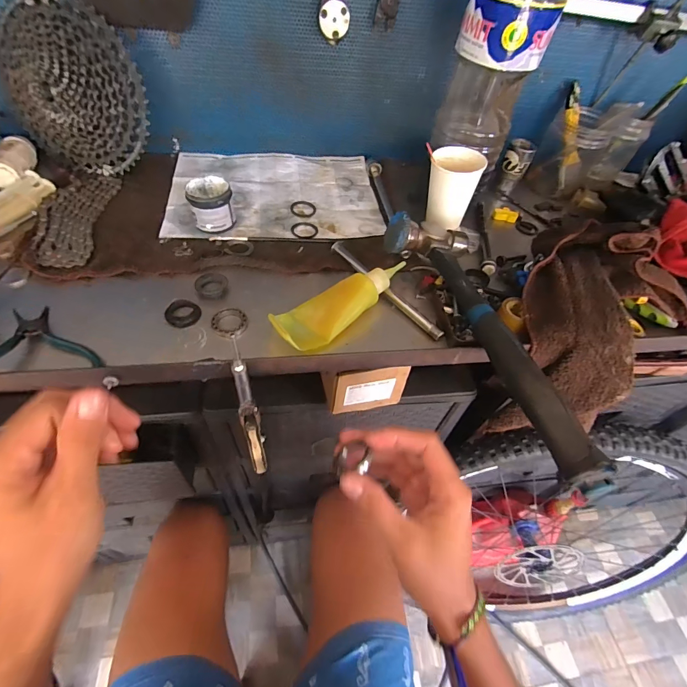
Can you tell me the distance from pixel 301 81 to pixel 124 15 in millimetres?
220

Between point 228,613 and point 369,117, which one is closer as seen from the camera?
point 369,117

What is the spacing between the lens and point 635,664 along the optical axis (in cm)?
95.2

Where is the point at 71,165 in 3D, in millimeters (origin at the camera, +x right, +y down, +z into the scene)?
(-389, -255, 523)

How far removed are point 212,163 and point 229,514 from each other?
2.236 feet

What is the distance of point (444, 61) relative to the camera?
537 millimetres

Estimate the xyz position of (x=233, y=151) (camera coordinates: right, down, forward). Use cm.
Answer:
(-18.0, -31.5, 59.8)

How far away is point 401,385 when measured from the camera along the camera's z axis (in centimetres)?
44.4

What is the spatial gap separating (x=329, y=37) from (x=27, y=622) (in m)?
0.65

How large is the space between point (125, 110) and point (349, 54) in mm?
309

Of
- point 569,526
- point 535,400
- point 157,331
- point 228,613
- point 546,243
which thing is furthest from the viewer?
point 569,526

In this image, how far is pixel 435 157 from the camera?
0.49 metres

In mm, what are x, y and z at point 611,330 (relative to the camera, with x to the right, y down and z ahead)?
(278, -13, 380)

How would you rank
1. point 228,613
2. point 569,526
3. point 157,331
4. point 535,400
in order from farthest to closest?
point 569,526, point 228,613, point 157,331, point 535,400

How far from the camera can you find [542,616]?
97.0 cm

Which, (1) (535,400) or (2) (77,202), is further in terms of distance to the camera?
(2) (77,202)

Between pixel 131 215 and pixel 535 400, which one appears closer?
pixel 535 400

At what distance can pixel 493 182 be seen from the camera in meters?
0.63

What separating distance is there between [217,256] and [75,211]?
0.675ft

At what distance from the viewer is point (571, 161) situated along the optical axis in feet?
1.98

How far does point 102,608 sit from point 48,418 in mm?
1035

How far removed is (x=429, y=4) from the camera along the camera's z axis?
1.582 ft

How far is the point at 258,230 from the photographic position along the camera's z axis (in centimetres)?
48.7
